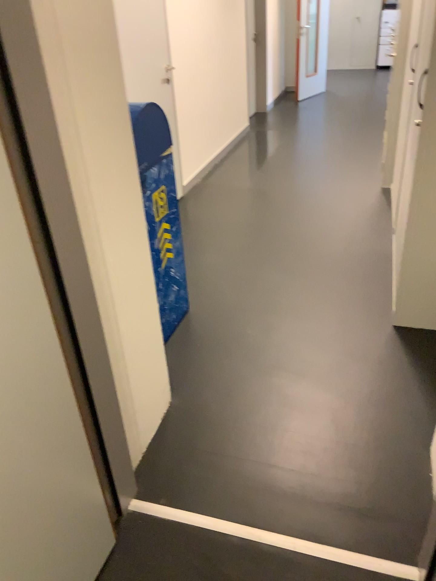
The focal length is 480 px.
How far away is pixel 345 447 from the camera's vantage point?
1.76 meters

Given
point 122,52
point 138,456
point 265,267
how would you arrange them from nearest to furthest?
point 138,456
point 265,267
point 122,52

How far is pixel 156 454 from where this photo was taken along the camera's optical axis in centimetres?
177

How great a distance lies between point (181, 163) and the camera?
4137mm

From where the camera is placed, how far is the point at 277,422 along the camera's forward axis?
1.89 m

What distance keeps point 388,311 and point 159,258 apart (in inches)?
48.0

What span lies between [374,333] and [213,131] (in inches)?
120

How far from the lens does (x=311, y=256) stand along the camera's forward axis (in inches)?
121

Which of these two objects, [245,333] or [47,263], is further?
[245,333]

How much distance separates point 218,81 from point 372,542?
14.1ft

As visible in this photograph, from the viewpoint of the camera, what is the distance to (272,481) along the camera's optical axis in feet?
5.40

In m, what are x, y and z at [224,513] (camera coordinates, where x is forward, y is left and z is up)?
(1.55, -0.03, -0.74)

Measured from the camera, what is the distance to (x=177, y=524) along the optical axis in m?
1.53

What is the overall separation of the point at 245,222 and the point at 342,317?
1.39m

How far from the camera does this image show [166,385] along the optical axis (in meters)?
1.92

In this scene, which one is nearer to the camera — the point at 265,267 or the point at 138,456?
the point at 138,456

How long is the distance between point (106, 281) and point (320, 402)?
3.48ft

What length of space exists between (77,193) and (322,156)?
4163 millimetres

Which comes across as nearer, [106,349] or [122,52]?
[106,349]

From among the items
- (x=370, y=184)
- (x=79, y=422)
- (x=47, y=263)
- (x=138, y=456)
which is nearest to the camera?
(x=47, y=263)

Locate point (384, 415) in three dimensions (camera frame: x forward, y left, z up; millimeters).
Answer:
(1885, -652, -513)

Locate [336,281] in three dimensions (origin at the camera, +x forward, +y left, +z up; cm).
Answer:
(280, -69, 2)

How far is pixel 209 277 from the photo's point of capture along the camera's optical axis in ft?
9.62
